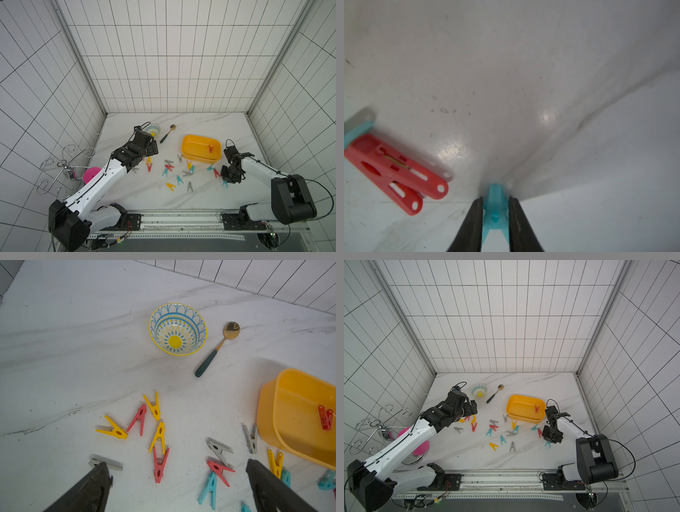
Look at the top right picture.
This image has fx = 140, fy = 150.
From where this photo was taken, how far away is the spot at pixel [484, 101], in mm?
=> ~68 mm.
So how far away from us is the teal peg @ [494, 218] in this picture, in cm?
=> ~8.0 cm.
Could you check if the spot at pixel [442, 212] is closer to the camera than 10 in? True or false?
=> True.
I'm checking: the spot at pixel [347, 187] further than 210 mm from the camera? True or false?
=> False.
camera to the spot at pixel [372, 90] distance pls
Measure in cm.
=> ~6.1 cm.
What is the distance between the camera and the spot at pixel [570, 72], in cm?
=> ~6.5 cm.
